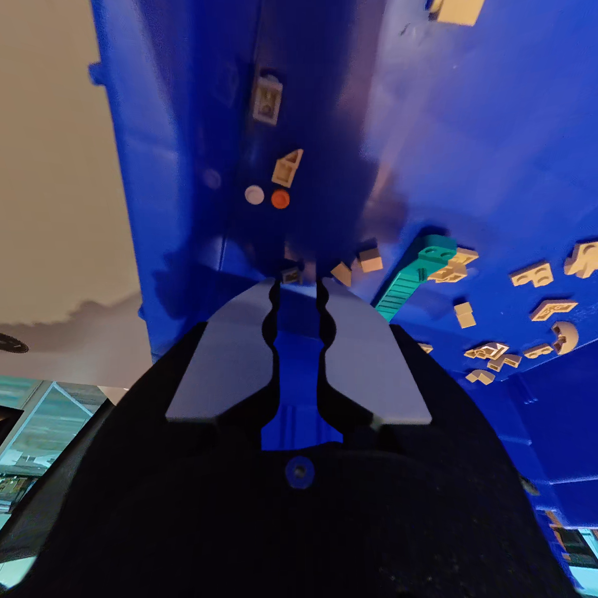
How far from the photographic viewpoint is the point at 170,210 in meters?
0.063

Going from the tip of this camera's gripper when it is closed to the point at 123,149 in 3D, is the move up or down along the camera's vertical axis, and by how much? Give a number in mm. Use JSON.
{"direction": "up", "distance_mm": 22}

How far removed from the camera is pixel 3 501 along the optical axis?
3.122m

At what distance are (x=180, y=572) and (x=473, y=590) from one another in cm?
4.4

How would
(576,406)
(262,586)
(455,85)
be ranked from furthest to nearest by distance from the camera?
(576,406)
(455,85)
(262,586)

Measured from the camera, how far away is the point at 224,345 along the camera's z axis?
8.4 centimetres

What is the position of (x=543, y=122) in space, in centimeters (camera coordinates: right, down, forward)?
(8.4, -6.0, 8.6)

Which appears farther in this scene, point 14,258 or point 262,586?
point 14,258

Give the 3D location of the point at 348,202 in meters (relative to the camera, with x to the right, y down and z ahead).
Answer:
(0.022, -0.042, 0.109)

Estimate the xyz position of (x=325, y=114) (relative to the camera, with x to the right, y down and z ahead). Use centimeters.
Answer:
(0.9, -6.4, 8.6)

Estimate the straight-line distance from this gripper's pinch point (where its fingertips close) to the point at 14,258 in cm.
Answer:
16.4

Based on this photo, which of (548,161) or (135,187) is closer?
(135,187)

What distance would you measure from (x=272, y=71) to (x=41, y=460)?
5.252 m

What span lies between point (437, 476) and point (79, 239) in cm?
17.9

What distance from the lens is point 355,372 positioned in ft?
0.248

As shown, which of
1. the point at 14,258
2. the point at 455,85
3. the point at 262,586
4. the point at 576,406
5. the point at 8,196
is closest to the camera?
the point at 262,586

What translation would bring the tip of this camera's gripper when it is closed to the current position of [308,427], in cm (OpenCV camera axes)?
(0.6, 8.8, 1.0)

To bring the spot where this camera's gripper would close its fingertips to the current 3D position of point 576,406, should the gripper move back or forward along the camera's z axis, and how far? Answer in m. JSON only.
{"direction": "forward", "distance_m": 0.037}

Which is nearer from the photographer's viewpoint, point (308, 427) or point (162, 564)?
point (162, 564)

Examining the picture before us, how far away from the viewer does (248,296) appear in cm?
10.9

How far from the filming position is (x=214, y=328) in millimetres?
91

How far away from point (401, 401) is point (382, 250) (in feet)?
0.265

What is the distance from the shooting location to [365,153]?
95 mm

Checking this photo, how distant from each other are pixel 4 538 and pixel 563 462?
75.3 cm

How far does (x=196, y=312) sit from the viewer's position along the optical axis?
0.111 metres

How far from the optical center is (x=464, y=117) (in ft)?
0.281

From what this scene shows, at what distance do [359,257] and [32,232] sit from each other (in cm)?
17.1
